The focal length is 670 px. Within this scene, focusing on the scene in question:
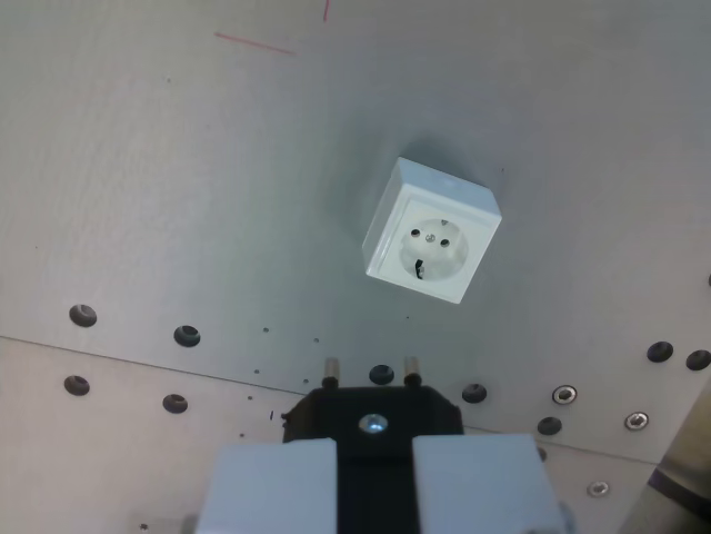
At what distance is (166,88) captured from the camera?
1.292 ft

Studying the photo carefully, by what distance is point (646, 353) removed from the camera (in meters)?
0.479

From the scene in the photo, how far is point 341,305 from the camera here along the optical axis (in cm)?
45.8

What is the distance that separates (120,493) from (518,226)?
0.370 metres

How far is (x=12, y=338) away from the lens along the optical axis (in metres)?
0.471

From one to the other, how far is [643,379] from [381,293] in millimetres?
205

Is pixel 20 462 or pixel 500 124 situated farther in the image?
pixel 20 462

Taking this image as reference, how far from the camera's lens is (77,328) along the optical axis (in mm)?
466

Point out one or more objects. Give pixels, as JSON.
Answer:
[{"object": "black plug", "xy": [372, 417]}]

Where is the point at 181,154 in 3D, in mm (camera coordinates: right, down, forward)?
(-109, -72, 411)

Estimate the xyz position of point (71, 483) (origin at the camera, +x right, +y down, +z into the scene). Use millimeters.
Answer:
(-226, 166, 528)

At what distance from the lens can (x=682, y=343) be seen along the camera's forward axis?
476 mm

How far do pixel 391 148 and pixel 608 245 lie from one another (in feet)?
0.515

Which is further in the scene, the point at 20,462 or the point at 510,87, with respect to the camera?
the point at 20,462

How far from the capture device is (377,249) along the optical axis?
0.388m

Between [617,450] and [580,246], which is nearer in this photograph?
[580,246]

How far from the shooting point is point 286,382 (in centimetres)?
48.7

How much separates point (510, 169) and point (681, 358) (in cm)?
19.7
